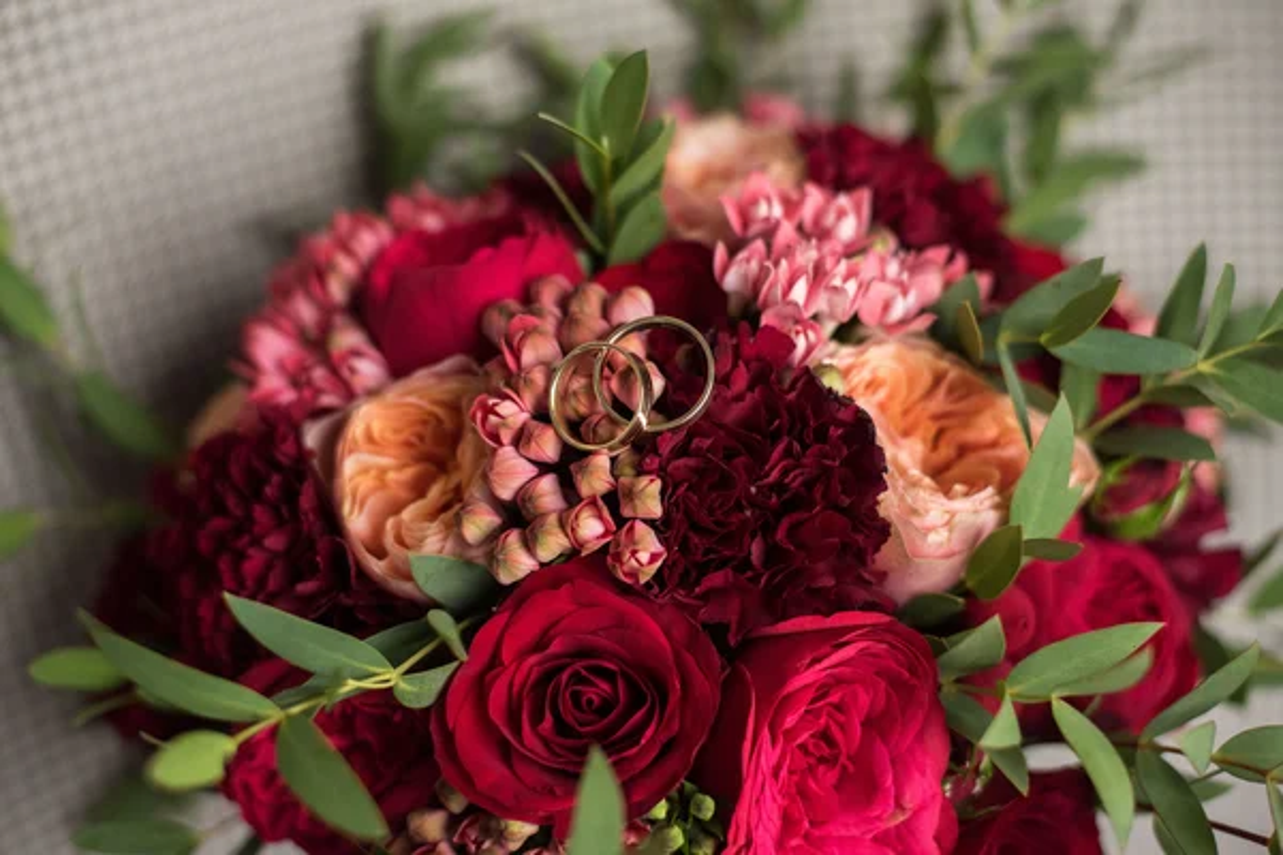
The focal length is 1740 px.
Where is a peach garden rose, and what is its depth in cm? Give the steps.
Location: (939, 456)
Endpoints: (909, 338), (961, 576)
Apparent size = sqrt((961 - 909)^2 + (576 - 338)^2) = 244 px
True size ≈ 4.7 cm
Depth = focal length * true size / apparent size = 1740 * 4.7 / 244 = 33.5 cm
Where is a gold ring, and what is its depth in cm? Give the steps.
Location: (657, 325)
Endpoints: (599, 355), (713, 385)
Apparent size = sqrt((713 - 599)^2 + (385 - 355)^2) = 118 px
True size ≈ 2.1 cm
Depth = focal length * true size / apparent size = 1740 * 2.1 / 118 = 31.0 cm
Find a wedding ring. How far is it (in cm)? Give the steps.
Location: (629, 424)
Endpoints: (578, 347), (625, 447)
Apparent size = sqrt((625 - 578)^2 + (447 - 347)^2) = 110 px
True size ≈ 2.0 cm
Depth = focal length * true size / apparent size = 1740 * 2.0 / 110 = 31.6 cm
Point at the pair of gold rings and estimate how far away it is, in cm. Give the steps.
Location: (644, 385)
Endpoints: (552, 422), (708, 347)
Apparent size = sqrt((708 - 552)^2 + (422 - 347)^2) = 173 px
True size ≈ 3.1 cm
Depth = focal length * true size / apparent size = 1740 * 3.1 / 173 = 31.2 cm
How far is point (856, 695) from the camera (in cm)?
30.9
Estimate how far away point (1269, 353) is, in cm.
34.3
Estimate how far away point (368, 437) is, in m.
0.333
